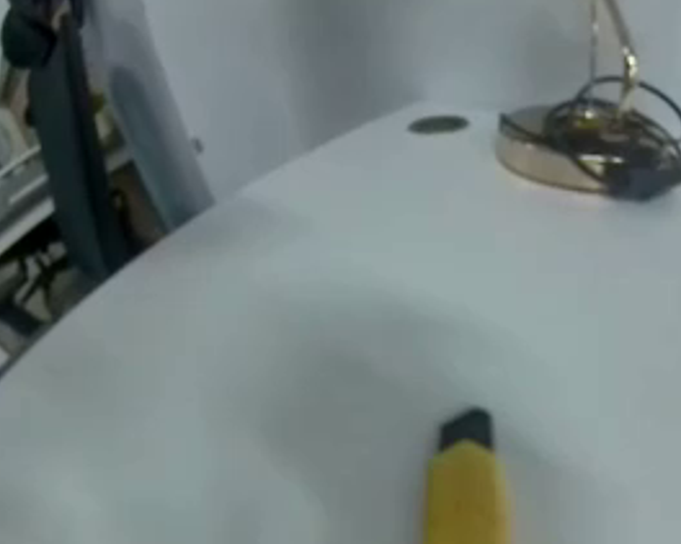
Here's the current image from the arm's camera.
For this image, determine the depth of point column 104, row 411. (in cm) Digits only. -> 21.0
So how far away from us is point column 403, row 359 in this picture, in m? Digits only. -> 0.176
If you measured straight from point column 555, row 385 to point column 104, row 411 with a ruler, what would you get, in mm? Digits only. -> 239
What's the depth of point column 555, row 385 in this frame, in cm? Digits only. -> 14.0
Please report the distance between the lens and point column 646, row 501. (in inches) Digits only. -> 3.5
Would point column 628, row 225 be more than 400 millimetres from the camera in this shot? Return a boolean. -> false
